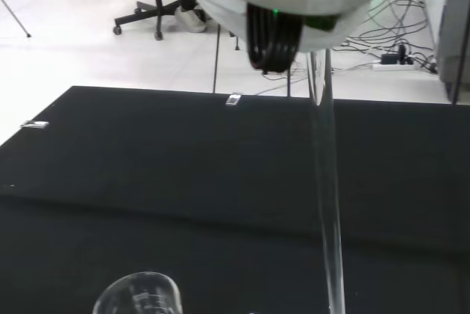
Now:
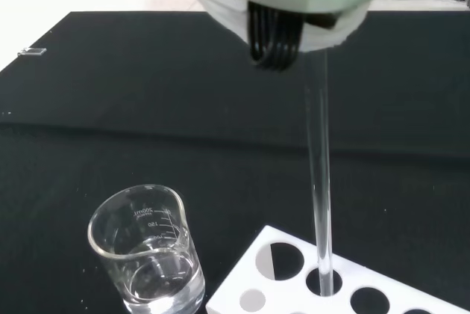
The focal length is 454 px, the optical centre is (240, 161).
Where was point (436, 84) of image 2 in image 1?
[404, 173]
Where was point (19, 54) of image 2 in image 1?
[22, 126]
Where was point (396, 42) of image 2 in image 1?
[369, 131]
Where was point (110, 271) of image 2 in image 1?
out of view
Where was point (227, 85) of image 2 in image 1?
[217, 165]
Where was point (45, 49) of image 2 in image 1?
[47, 123]
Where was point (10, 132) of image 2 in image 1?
[12, 205]
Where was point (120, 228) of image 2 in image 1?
[119, 309]
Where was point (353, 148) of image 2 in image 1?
[330, 231]
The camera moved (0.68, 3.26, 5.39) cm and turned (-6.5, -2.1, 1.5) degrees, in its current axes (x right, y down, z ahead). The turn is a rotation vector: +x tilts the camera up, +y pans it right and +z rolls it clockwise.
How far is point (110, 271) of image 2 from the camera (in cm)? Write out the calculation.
In image 1: out of view, so can't triangulate
Estimated depth ≈ 31.6 cm
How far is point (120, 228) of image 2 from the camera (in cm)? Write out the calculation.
In image 1: (119, 309)
Lens distortion: small
With the camera's turn undone = (119, 309) rotated by (6.5, 2.1, -1.5) degrees = (143, 256)
Parallax in y = 256 − 228 = 28 px
Pixels from centre = 256 − 161 = 95 px
Depth = (focal length × move down − pixels from centre × move ahead) ÷ parallax = (454 × 3.26 − 95 × 5.39) ÷ 28 = (1480.04 − 512.05) ÷ 28 = 967.99 ÷ 28 = 34.6 cm
